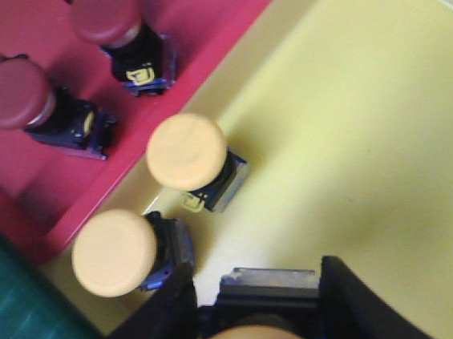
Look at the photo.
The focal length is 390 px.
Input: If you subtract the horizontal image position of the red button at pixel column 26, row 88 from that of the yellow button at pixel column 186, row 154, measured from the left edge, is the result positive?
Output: yes
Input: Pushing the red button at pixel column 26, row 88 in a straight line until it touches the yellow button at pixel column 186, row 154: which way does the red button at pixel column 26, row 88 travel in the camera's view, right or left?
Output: right
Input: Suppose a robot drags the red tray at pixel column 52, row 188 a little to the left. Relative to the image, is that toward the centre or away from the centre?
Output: away from the centre
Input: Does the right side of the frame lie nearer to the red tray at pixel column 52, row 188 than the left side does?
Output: no
